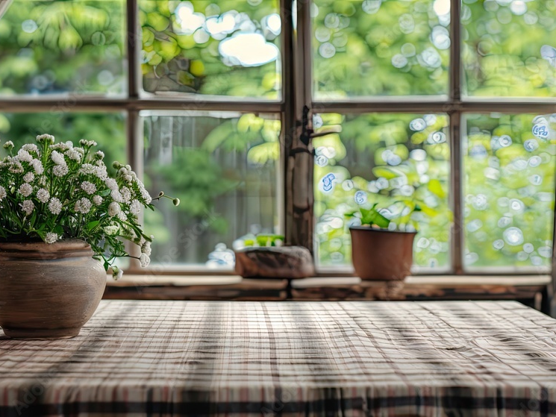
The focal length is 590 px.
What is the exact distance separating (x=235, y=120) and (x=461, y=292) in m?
1.25

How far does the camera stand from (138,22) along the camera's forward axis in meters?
2.66

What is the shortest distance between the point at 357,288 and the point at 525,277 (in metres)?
0.84

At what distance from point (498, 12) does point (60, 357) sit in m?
2.53

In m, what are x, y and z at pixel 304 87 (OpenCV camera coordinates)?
(0.12, -0.55, 2.68)

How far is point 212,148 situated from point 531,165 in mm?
1488

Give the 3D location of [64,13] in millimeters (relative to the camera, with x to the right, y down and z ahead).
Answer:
(-998, -915, 2707)

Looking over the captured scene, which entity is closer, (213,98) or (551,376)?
(551,376)

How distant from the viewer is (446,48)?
9.09ft

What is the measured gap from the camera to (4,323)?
1242 mm

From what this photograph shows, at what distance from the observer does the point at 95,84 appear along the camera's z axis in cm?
269

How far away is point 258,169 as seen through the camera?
2759mm

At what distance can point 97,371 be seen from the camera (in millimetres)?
1011

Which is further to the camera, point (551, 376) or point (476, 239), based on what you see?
point (476, 239)

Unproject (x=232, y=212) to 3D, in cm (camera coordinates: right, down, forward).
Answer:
(-21, 2, 277)

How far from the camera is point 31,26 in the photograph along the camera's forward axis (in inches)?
107

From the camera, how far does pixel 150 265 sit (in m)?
2.71

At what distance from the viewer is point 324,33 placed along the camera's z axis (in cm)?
276

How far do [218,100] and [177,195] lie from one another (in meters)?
0.48

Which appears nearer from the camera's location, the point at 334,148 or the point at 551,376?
the point at 551,376

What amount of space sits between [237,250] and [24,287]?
134 cm
